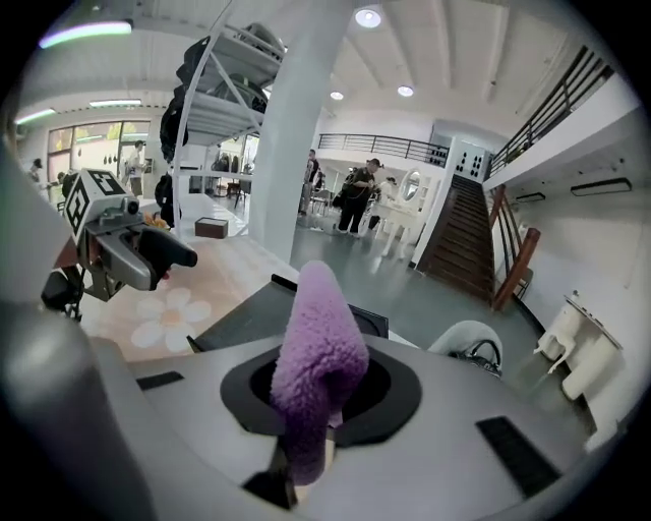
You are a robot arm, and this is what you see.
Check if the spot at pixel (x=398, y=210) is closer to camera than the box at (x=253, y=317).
No
